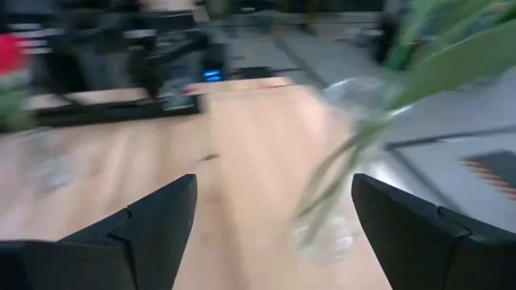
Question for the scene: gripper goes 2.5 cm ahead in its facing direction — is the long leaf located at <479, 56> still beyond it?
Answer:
No.
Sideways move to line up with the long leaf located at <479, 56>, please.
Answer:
About 7.8 cm to the right.
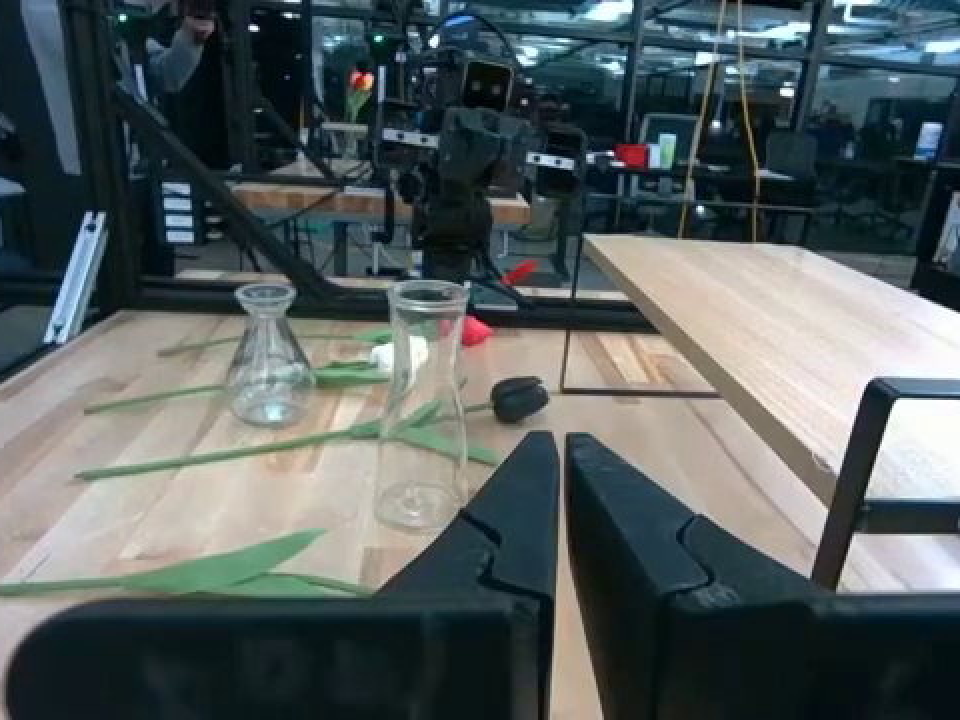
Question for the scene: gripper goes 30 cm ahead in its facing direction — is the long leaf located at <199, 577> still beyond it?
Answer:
No.
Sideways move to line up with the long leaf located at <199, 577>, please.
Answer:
About 17.5 cm to the left.
